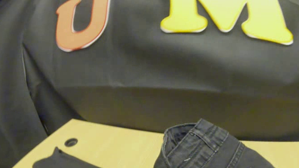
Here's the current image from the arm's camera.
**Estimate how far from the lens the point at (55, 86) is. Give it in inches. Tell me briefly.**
Relative to the camera, the point at (55, 86) sits at a depth of 20.2 inches.

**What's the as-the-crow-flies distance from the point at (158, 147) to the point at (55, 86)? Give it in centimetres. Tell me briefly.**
Measured point to point, the point at (158, 147) and the point at (55, 86) are 48.7 centimetres apart.

